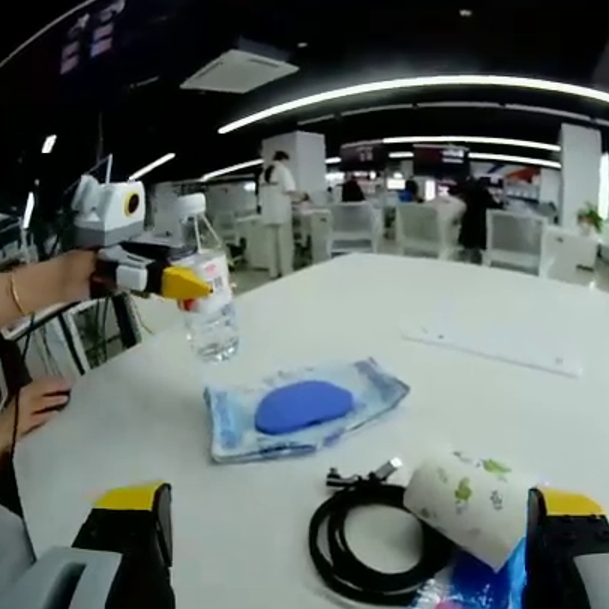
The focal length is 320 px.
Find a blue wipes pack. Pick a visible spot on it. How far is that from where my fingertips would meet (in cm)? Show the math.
Where the fingertips would meet: pixel (368, 479), depth ≈ 12.8 cm
Blue wipes pack: pixel (302, 405), depth ≈ 34.4 cm
Ahead = object depth - fingertip depth = 34.4 - 12.8 = 21.6 cm
Right of the fingertips ≈ -5.5 cm
Down from the fingertips ≈ 0.6 cm
Straight-line distance = sqrt(ahead^2 + right^2 + down^2) = sqrt(21.6^2 + (-5.5)^2 + 0.6^2) = 22.3 cm
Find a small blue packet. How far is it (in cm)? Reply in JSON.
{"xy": [479, 606], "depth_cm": 13.6}
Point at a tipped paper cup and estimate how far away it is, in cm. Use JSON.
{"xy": [479, 501], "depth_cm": 15.7}
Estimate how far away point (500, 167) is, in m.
4.71
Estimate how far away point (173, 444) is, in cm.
30.6
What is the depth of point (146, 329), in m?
1.68
